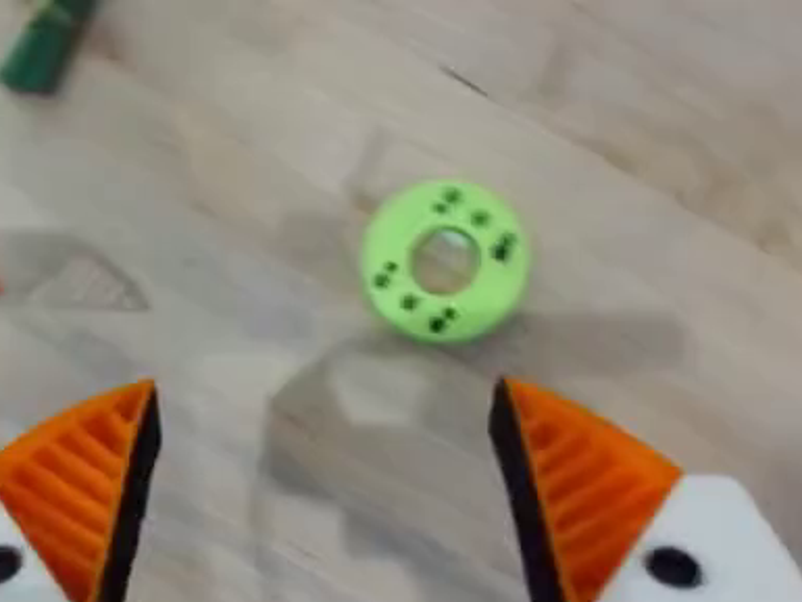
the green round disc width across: 8.8 cm.
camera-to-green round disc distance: 40.5 cm.
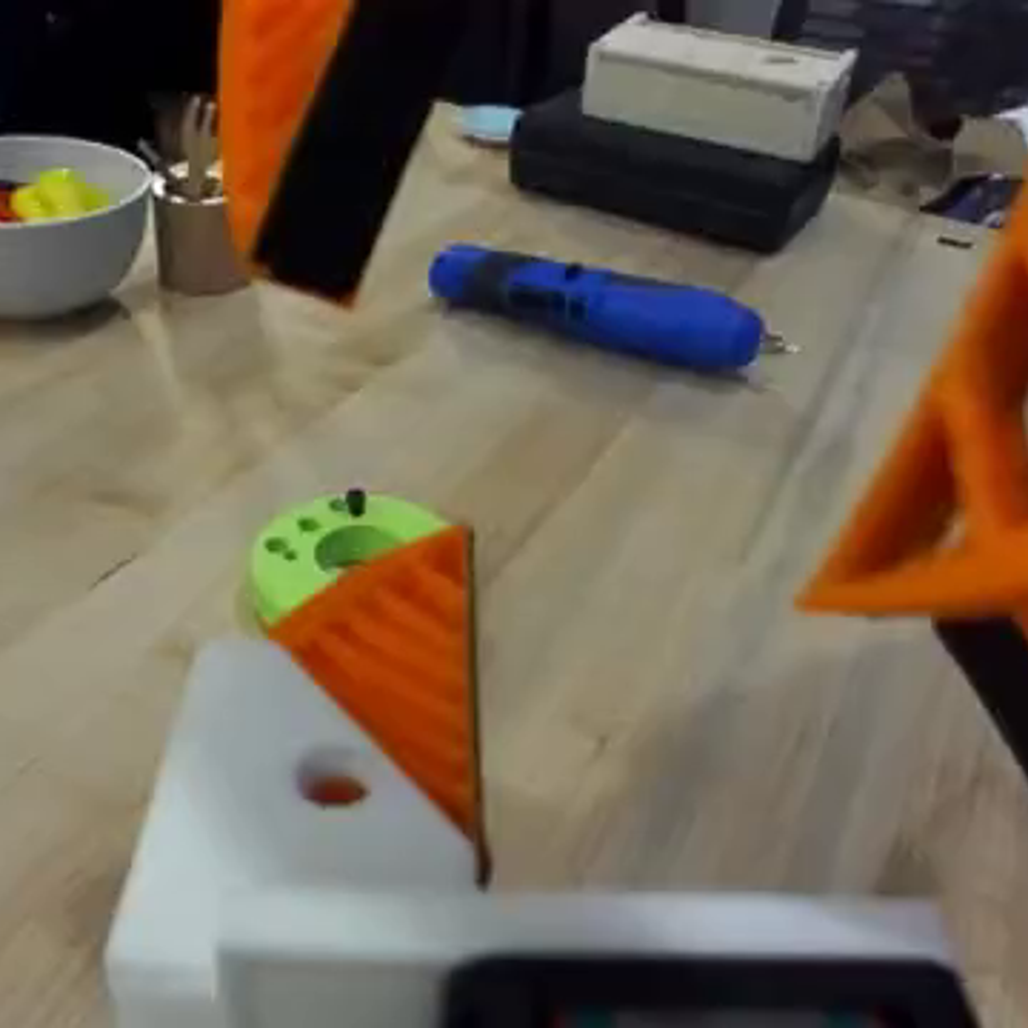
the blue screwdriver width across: 4.3 cm.
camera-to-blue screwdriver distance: 59.7 cm.
